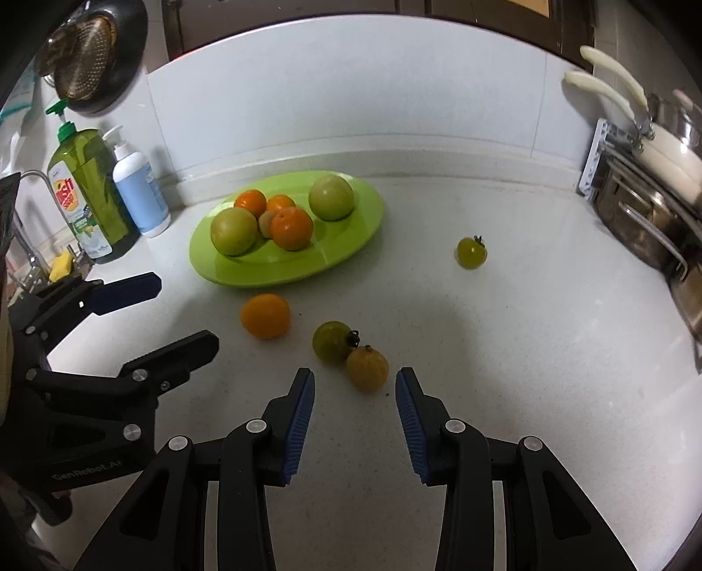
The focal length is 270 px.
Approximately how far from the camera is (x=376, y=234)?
0.887 ft

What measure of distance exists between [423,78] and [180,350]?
389mm

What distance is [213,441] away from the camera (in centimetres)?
7.0

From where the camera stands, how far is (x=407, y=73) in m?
0.251

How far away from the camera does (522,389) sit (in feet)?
0.513

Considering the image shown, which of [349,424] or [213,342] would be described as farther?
[349,424]

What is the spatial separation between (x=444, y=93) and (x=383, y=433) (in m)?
0.395

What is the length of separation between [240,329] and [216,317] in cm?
3.0

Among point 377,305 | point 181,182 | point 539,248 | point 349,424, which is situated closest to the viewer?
point 349,424

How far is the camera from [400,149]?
1.083 ft

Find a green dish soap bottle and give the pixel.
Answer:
(89, 193)

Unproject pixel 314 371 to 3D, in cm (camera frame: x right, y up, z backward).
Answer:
(-2.7, -4.7, -17.9)

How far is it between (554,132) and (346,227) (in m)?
0.398

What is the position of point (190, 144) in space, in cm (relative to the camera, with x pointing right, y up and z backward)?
(-24.7, 23.8, -30.1)

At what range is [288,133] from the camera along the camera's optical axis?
1.034 feet

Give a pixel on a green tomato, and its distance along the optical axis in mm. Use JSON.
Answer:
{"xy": [331, 341], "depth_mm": 168}

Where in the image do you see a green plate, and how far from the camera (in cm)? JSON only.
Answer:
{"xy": [351, 245], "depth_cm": 23.3}

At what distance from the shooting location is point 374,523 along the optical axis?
11.3 centimetres

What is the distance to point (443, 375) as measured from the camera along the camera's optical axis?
171 mm

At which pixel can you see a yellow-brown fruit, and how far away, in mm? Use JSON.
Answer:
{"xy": [367, 368], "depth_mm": 155}

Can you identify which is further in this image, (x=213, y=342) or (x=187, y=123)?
(x=187, y=123)

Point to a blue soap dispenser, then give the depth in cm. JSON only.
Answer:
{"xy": [139, 193], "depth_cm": 26.2}
